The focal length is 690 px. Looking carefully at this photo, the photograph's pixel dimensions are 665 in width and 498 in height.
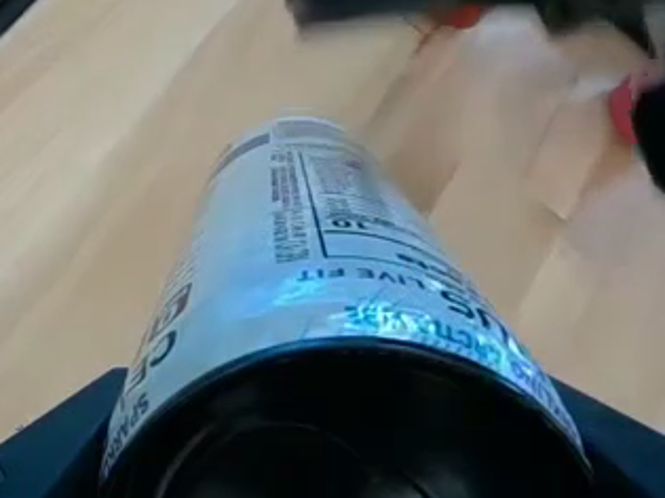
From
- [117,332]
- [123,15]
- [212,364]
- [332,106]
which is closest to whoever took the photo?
[212,364]

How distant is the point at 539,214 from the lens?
535 millimetres

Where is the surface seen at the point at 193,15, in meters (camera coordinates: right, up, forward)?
(-0.086, 0.142, 0.413)

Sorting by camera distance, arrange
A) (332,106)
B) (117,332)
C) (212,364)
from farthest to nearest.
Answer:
(332,106), (117,332), (212,364)

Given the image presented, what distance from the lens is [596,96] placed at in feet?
1.932

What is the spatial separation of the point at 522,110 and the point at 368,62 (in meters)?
0.159

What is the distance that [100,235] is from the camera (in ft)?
1.167

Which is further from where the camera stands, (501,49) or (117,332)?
(501,49)

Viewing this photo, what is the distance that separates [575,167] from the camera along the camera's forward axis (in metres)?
0.560

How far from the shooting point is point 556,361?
1.661 ft

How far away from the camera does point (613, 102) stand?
585 mm

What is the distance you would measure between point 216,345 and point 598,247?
0.524m

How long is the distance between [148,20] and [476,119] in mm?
256

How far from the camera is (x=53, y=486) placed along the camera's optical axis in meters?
0.063

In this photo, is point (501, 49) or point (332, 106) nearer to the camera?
point (332, 106)

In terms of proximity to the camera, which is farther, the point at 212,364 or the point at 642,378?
the point at 642,378

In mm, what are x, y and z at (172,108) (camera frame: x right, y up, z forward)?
(-94, 82, 392)

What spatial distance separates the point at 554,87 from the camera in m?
0.574

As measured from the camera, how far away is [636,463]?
7.6 cm

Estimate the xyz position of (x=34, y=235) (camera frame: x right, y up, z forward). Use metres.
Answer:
(-0.156, 0.007, 0.341)

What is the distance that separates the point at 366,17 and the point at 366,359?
0.132 m

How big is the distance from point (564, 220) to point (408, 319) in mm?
502
